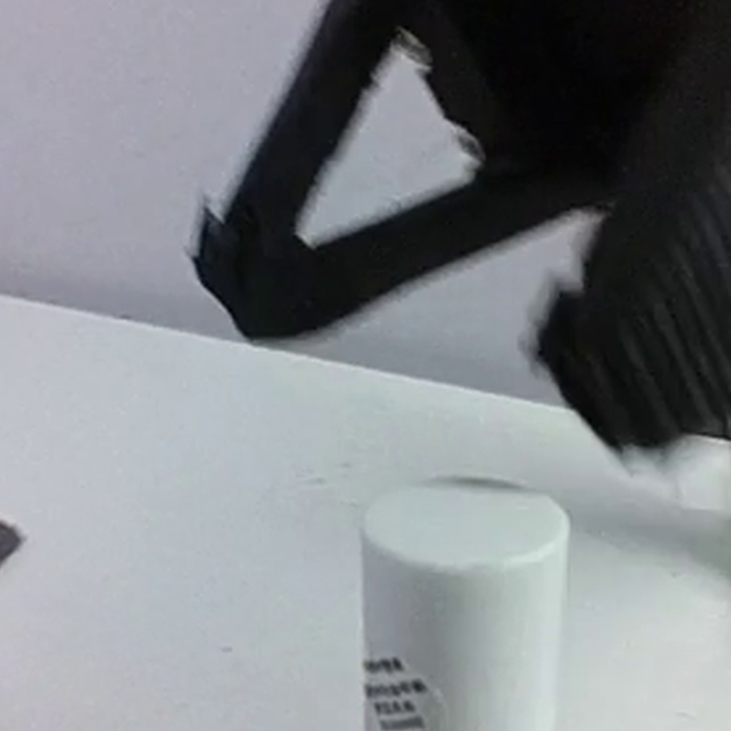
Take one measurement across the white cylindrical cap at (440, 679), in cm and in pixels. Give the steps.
Actual size ~ 1.5 cm
Edge pixels: (365, 679), (555, 679)
Apparent size = 555 - 365 = 190 px
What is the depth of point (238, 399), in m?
0.680
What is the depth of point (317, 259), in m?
0.124
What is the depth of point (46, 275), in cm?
79.7
